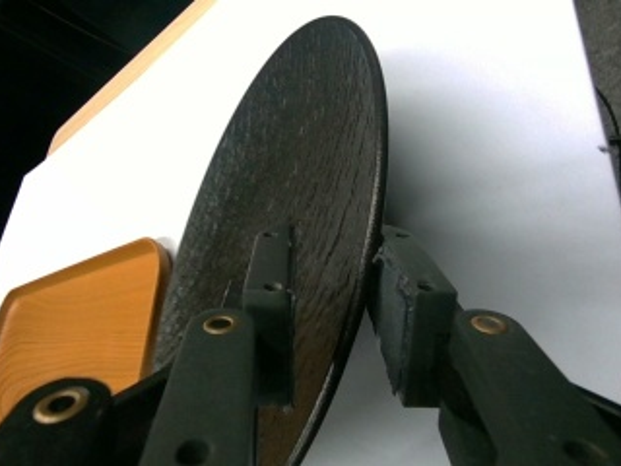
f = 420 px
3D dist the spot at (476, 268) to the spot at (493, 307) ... 15 mm
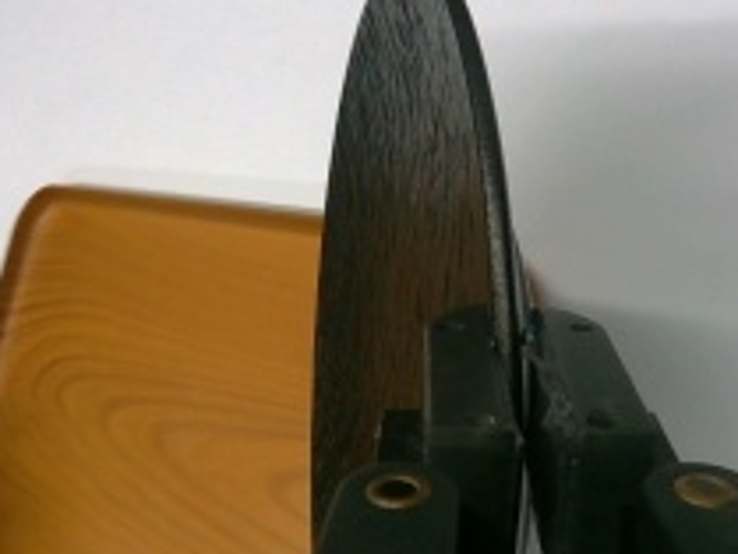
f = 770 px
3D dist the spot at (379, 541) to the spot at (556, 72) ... 282 mm
